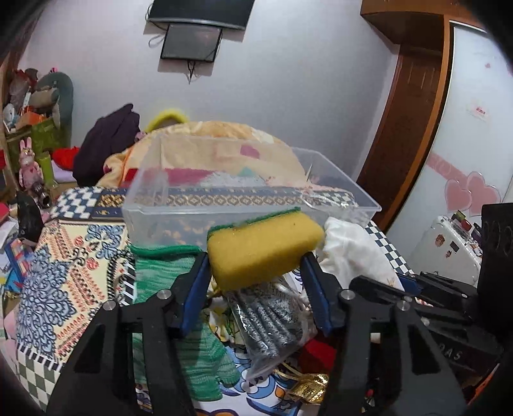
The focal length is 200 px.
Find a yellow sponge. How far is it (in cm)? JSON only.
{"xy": [255, 252], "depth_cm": 10.1}
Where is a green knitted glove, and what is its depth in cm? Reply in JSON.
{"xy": [207, 366], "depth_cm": 8.6}
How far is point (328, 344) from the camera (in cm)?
11.5
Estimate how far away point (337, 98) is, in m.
1.612
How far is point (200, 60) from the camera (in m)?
1.068
